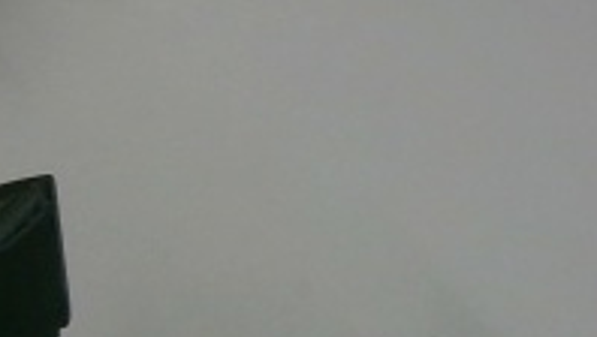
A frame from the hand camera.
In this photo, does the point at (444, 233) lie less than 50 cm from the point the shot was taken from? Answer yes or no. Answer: yes
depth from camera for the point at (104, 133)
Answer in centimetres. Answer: ~26.8 cm
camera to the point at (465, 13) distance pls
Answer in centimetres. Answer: ~37.1 cm
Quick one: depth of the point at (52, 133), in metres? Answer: ~0.266 m
